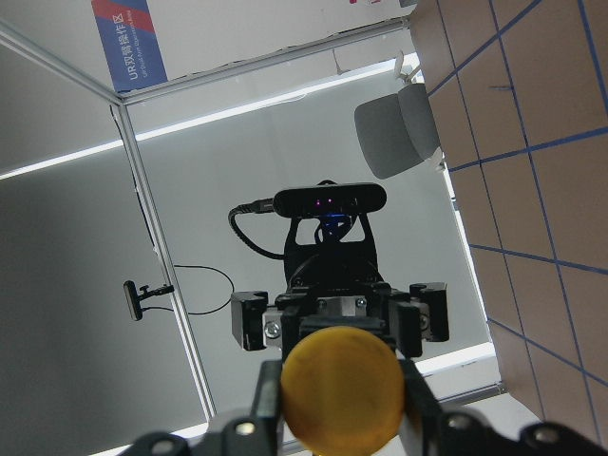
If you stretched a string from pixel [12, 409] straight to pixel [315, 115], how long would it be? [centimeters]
236.3 centimeters.
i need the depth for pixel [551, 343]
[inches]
40.7 inches.
